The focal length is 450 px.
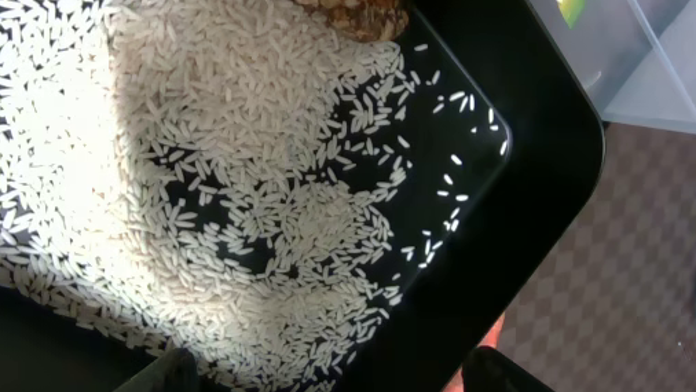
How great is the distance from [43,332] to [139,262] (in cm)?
3.6

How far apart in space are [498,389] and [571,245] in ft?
0.627

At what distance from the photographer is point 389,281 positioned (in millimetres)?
200

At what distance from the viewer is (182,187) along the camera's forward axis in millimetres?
152

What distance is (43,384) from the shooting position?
0.122 meters

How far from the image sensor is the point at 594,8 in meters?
0.211

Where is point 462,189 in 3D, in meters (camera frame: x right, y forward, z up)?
(0.052, 0.205, 0.003)

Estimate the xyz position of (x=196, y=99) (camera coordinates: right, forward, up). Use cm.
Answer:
(-5.0, 14.7, 3.2)

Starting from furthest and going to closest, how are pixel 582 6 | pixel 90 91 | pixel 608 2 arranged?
pixel 608 2 > pixel 582 6 > pixel 90 91

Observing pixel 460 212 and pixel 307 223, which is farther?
pixel 460 212

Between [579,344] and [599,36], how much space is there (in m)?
0.175

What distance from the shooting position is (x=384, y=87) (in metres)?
0.176

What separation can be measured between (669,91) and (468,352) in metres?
0.144

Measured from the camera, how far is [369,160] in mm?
181

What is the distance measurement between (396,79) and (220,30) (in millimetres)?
69

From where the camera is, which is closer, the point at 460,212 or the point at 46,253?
the point at 46,253

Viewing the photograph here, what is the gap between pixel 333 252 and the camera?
0.184m

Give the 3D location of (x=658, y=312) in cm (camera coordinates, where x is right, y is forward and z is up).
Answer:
(20.5, 29.8, -7.8)

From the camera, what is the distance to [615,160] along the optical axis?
241mm

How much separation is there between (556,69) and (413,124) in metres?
0.055

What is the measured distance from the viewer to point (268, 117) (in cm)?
15.9

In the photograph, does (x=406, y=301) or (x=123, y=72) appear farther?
(x=406, y=301)

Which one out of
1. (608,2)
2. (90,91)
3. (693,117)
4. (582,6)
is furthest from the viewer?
(608,2)
